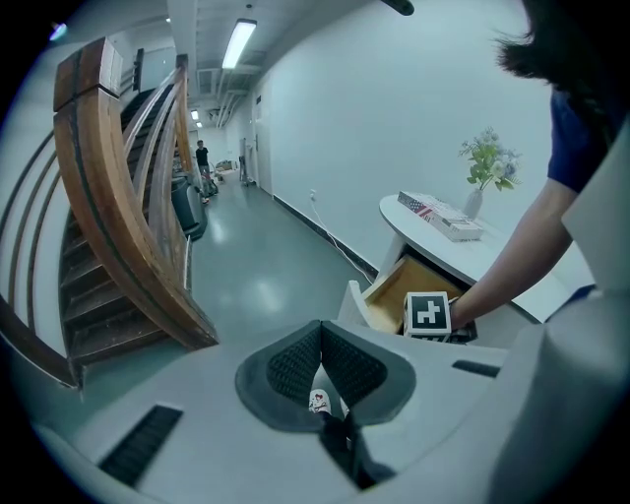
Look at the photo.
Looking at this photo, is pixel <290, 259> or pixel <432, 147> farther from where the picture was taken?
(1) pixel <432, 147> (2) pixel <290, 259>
(2)
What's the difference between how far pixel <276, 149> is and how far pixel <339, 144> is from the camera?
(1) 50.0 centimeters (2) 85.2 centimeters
(2)
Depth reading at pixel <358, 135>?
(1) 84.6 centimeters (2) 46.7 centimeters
(1)
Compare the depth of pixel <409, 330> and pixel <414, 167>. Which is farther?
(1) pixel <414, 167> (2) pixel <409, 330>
(1)
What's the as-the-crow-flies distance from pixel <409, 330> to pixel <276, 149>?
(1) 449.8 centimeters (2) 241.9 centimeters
(2)
